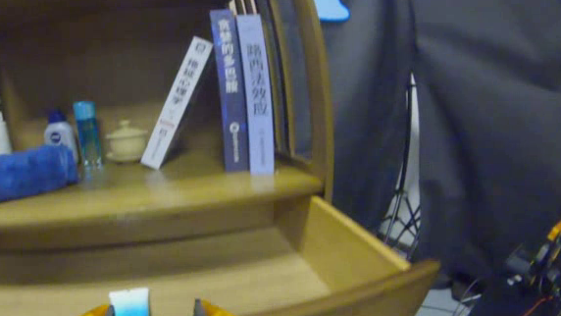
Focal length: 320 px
### Tell me if the wooden drawer at (364, 309) is nearer to the camera than 27 cm.
Yes

### From where the camera is, is the rolled blue towel the more distant one compared to the point at (199, 107)?
No

### need distance the point at (282, 188) to the point at (166, 191)
14.6 cm

### Locate the cream lidded cup and estimate the distance from the camera (cm).
(127, 140), 50.9 cm

